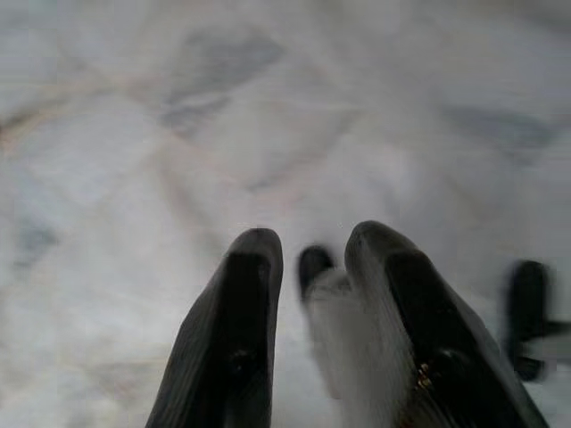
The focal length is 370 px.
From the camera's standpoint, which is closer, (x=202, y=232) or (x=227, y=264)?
(x=227, y=264)

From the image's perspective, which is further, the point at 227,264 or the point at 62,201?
the point at 62,201

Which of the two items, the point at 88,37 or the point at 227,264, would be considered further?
the point at 88,37

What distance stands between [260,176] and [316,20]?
0.341 meters

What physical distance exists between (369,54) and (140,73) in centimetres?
46.4

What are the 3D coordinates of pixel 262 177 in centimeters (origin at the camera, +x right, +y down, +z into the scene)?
(-5.0, -6.9, 66.6)

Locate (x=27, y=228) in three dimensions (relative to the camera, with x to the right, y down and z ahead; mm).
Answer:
(-535, 27, 731)

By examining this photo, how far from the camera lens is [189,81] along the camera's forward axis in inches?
28.23

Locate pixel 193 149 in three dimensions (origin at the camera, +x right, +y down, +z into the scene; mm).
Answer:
(-186, -127, 695)

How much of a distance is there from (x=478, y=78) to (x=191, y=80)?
1.890 ft

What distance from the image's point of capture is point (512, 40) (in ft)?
2.401

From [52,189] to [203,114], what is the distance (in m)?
0.350

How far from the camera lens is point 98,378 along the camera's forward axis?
67.2 centimetres

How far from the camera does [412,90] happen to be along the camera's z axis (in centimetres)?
71.8

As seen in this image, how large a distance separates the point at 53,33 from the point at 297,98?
0.535m

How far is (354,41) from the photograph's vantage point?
0.720 metres

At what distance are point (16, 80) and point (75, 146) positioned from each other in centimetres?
19.7

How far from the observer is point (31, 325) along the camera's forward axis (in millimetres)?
705

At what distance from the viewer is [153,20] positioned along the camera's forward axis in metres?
0.734

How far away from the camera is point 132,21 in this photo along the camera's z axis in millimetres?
737

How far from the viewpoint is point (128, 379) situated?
0.663 m
